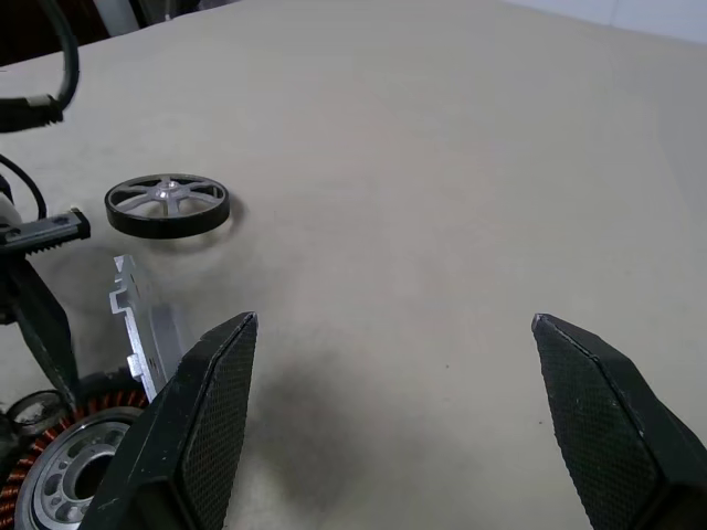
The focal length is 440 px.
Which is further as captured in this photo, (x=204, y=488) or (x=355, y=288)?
(x=355, y=288)

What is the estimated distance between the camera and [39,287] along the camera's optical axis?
0.164 m

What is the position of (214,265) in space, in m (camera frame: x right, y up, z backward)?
(-0.070, -0.001, -0.227)

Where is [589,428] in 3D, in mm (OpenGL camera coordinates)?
(44, -30, -78)

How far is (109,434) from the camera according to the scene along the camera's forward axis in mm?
138

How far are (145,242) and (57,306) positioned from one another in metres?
0.083

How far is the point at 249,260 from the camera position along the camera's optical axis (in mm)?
229

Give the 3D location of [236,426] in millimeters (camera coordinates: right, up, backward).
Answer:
(-22, -32, -85)

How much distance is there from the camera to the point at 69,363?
15.5 centimetres

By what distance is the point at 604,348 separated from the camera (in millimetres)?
83

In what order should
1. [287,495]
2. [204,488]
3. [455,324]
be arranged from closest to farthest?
[204,488], [287,495], [455,324]

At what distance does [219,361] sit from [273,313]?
0.119m

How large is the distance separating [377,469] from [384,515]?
0.046ft

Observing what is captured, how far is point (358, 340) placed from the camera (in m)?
0.181

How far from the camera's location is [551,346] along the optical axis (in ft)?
0.311

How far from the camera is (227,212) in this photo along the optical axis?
0.245 m

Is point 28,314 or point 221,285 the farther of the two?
point 221,285

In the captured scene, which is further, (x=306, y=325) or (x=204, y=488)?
(x=306, y=325)

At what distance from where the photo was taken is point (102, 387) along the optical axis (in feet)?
0.496

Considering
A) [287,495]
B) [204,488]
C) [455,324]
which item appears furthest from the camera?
[455,324]

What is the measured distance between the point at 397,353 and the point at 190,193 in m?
0.150

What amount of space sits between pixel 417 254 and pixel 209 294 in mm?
104

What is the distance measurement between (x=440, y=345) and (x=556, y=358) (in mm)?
84
